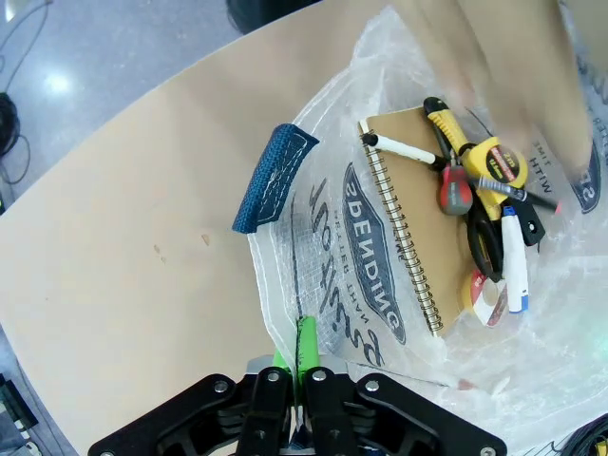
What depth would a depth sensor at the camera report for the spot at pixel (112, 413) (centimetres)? 35.8 cm
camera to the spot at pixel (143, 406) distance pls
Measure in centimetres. 36.0 cm
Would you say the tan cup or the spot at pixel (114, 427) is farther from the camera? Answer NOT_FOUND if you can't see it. NOT_FOUND
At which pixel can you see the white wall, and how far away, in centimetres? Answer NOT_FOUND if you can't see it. NOT_FOUND
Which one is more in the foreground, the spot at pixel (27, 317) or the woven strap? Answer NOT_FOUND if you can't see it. the woven strap
